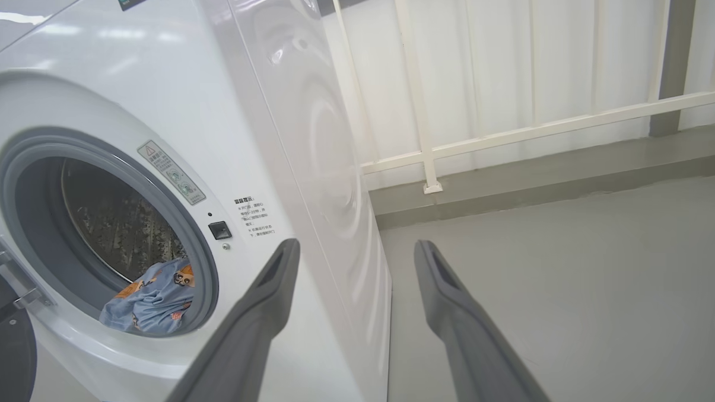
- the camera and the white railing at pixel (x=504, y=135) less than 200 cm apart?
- Yes
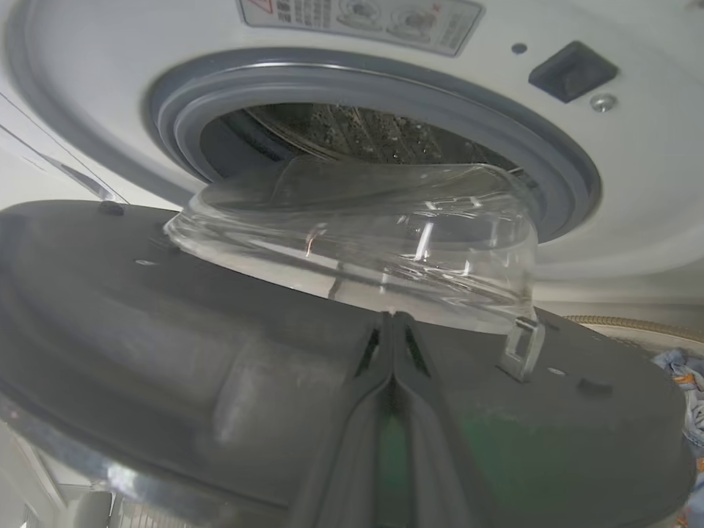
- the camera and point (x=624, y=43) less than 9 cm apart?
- No
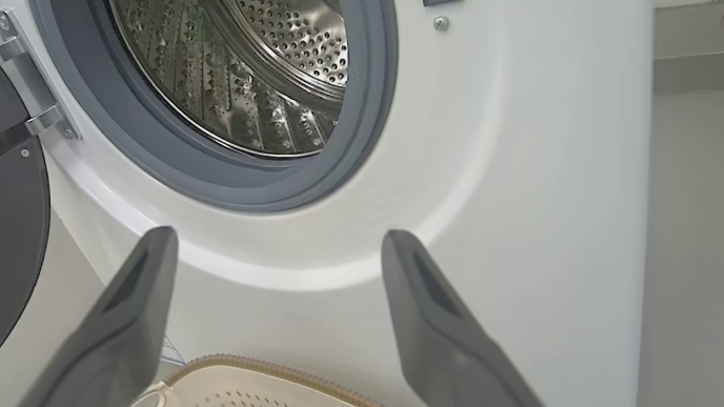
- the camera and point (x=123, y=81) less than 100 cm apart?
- Yes
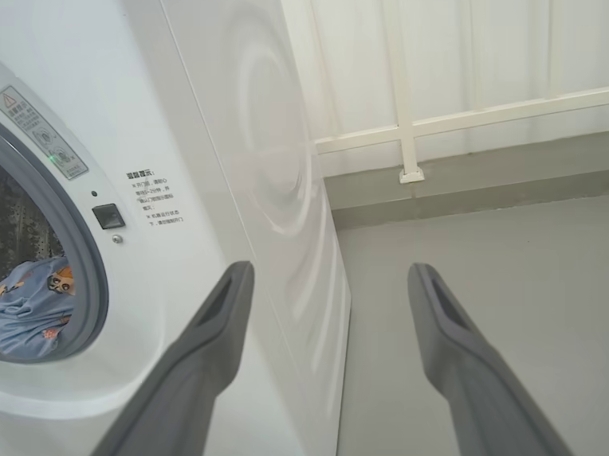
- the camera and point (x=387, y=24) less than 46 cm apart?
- No
